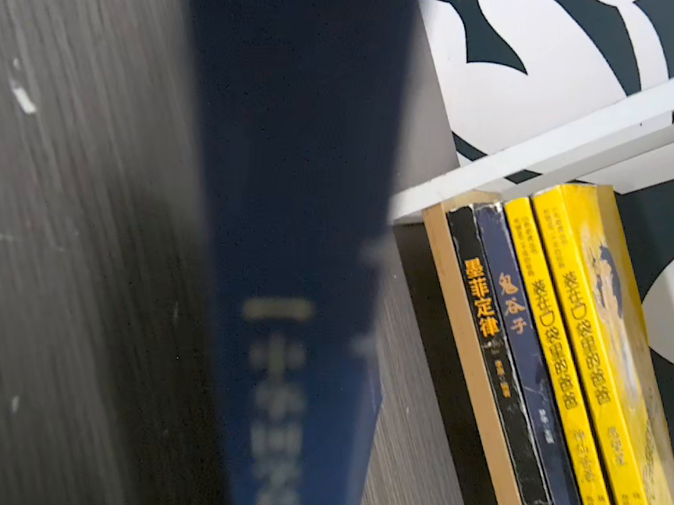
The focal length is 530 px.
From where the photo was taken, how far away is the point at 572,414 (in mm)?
254

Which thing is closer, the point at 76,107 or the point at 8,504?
the point at 8,504

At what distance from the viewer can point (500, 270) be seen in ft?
0.874

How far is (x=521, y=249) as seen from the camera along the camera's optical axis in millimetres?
261

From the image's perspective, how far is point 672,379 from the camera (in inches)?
19.25

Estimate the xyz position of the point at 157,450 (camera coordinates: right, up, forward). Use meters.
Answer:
(-0.045, -0.047, 0.128)

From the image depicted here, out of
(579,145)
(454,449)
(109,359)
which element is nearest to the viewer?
(109,359)

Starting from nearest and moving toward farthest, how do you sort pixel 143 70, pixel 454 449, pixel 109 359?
pixel 109 359, pixel 143 70, pixel 454 449

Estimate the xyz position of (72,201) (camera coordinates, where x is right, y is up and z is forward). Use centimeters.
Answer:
(-6.5, 1.1, 12.5)

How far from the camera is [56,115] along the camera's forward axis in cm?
12.8

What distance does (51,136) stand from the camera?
125 millimetres

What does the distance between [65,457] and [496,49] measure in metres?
0.543

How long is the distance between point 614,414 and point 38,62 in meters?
0.261

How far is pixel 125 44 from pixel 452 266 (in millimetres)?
185

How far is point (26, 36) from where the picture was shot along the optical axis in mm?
126

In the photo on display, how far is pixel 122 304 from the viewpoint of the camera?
0.426 feet

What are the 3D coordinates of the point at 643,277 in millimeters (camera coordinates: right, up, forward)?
(279, -23, 498)

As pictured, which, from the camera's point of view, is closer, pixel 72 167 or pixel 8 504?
pixel 8 504

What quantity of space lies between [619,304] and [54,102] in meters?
0.318

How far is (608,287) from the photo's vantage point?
1.028 ft

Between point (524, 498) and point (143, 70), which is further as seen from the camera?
point (524, 498)

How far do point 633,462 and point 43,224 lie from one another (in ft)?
0.845

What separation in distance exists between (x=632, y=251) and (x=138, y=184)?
1.590 feet
